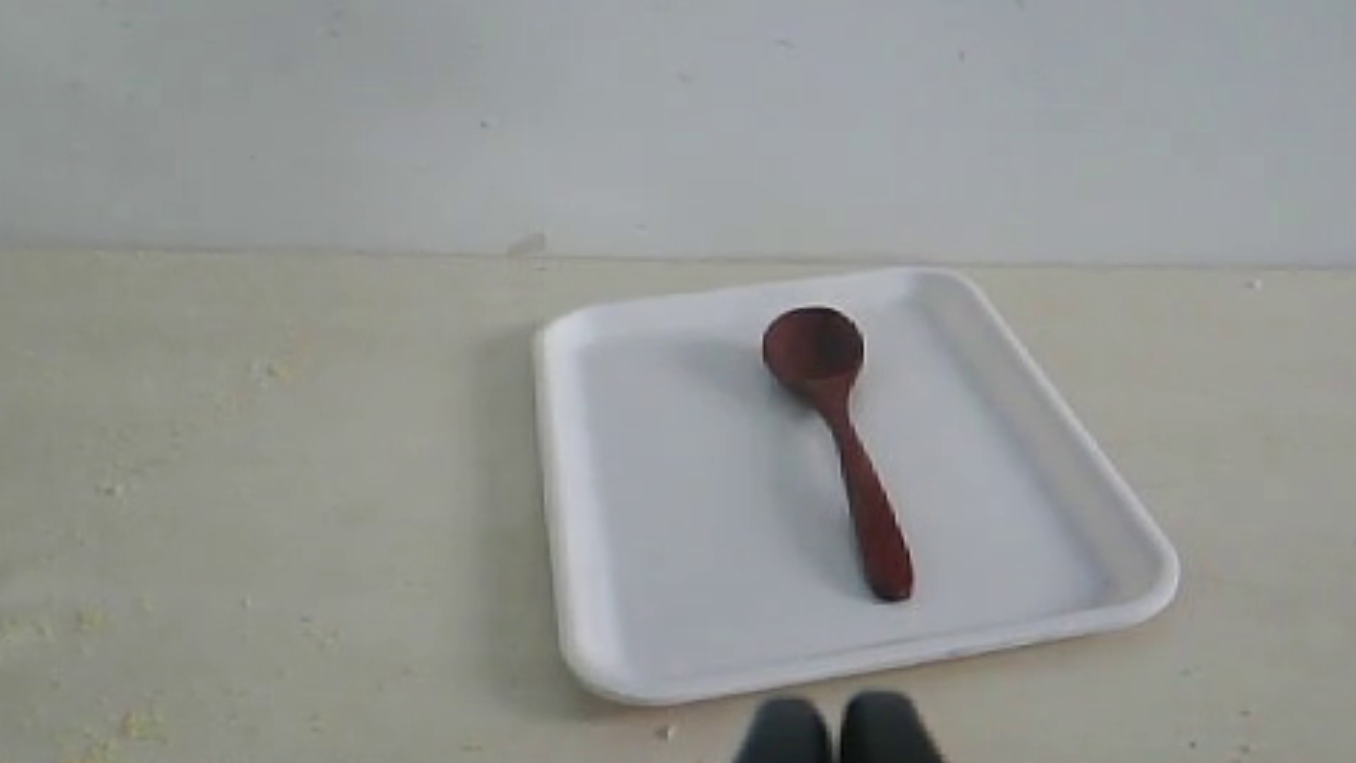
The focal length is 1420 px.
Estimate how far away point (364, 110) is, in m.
0.656
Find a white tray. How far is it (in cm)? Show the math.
Position in the image: (698, 519)
Edges: (549, 516), (1088, 439)
Apparent span = √((1088 - 549)² + (516 - 439)²) = 544 px
Real span ≈ 19.6 cm
Distance = focal length · real span / apparent span = 1420 · 19.6 / 544 = 51.2 cm
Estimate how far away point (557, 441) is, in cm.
52.9
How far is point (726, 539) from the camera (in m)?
0.485
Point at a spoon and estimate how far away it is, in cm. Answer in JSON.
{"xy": [813, 346], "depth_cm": 57.3}
